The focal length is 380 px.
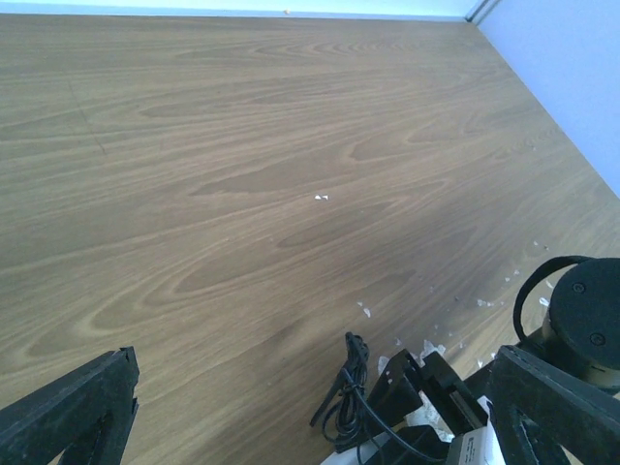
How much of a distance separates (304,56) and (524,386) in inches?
19.24

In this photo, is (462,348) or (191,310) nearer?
(191,310)

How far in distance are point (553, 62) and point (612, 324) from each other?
79.8 cm

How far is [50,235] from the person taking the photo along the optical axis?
0.264 m

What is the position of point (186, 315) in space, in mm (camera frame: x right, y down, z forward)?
(-90, 58, 279)

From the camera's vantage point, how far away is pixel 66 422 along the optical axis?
0.069 meters

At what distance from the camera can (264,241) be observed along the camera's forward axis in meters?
0.337

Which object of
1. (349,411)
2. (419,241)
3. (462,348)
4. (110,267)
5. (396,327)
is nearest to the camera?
(349,411)

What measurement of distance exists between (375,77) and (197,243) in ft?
1.229

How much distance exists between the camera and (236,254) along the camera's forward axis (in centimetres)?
32.0

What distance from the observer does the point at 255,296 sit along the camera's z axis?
30.9 centimetres

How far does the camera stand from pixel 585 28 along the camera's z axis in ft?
2.370

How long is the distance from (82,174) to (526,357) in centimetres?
31.5

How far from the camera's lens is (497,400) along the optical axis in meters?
0.091

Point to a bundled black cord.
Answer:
(354,397)

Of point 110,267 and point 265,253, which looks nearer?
point 110,267

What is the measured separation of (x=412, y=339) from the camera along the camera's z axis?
358 mm

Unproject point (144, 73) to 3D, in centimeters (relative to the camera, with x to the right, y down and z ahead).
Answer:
(-15.8, -15.8, 36.4)
